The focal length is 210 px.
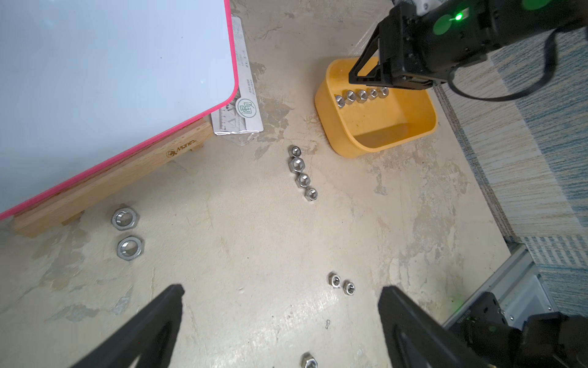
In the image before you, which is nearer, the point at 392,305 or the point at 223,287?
the point at 392,305

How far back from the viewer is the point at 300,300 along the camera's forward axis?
0.291 metres

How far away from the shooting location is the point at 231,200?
0.955 ft

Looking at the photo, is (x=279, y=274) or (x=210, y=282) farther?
(x=279, y=274)

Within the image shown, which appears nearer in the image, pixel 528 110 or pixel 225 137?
pixel 225 137

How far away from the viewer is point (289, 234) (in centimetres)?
30.9

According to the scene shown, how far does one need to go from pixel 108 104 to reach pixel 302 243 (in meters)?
0.270

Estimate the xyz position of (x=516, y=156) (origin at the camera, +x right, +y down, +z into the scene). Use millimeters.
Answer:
(544, -51, 485)

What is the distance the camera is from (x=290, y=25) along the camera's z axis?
1.354 ft

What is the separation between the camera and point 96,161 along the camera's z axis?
0.650 ft

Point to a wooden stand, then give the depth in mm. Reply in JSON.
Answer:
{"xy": [111, 182], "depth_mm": 200}

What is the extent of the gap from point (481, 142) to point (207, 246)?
0.687m

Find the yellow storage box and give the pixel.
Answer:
(381, 140)

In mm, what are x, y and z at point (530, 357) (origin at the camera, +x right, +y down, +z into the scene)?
(362, 247, 305)

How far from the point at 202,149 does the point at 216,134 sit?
0.029m

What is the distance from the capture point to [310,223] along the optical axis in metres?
0.325

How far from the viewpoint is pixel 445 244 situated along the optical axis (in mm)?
419

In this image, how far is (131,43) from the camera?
16.6 centimetres

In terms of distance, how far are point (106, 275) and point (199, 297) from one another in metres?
0.102
